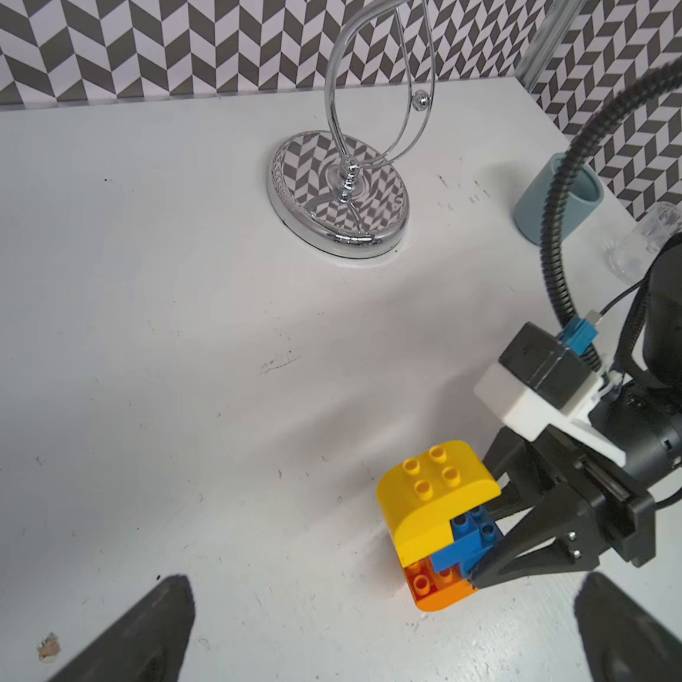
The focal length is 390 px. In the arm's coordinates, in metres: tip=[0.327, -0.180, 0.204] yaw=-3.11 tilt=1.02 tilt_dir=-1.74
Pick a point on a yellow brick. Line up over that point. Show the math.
Yellow brick: pixel (441, 484)
Where the gripper would land: (266, 590)
Offset right in the image ≈ 0.075 m
Offset up in the image ≈ 0.046 m
Image right, in the arm's axes = (cos(yaw), sin(yaw)) = (cos(-3.11), sin(-3.11)) = (-1.000, -0.032)
Image up, in the arm's axes = (-sin(yaw), cos(yaw)) = (0.032, -1.000)
Move = offset right · image right + offset up · image up = 0.075 · (-1.000, -0.032) + 0.046 · (0.032, -1.000) = (-0.074, -0.048) m
Target = tip + move = (0.327, -0.180) + (-0.074, -0.048) = (0.253, -0.228) m
Distance to move = √((-0.074)² + (-0.048)²) = 0.088 m
Already lined up (within 0.02 m)? 0.088 ≥ 0.02, so no
